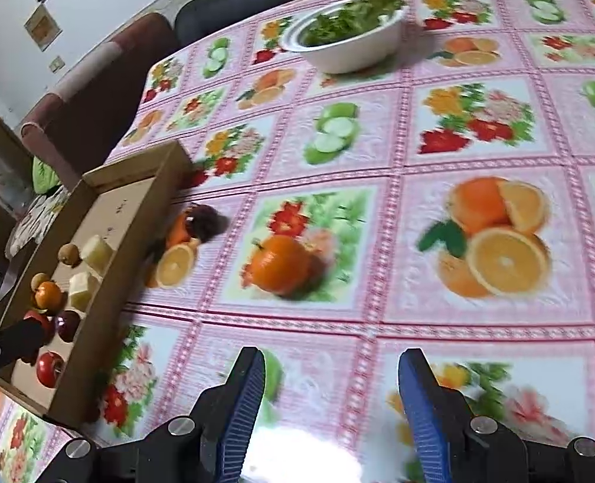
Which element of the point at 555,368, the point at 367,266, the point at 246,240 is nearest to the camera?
the point at 555,368

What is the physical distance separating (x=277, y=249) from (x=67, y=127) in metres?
1.424

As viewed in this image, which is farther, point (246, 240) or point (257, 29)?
point (257, 29)

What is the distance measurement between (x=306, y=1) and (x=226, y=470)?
597mm

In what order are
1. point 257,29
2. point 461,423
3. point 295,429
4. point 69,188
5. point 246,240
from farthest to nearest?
point 69,188 → point 257,29 → point 246,240 → point 295,429 → point 461,423

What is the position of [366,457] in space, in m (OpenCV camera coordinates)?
(0.030, 0.098, 0.142)

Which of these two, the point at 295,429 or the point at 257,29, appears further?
the point at 257,29

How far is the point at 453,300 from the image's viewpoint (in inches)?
6.85

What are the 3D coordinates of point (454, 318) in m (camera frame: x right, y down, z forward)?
(0.078, 0.038, 0.167)

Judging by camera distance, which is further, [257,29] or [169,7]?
[169,7]

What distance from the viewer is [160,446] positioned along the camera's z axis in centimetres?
6.8

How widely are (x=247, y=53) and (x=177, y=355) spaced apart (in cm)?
45.6

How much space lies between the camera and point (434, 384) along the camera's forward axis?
0.089 metres

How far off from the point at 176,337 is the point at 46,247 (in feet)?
0.967

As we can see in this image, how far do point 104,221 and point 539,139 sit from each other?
1.487 ft

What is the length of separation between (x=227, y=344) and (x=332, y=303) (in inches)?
2.83

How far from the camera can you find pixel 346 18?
35.6 centimetres

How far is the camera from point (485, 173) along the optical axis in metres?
0.214

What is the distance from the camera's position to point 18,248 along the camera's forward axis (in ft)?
6.249

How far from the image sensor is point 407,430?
0.468 ft

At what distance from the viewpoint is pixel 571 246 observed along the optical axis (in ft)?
0.517

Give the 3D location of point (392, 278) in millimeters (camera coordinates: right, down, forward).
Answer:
(53, 21, 199)

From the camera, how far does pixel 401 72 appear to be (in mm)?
331
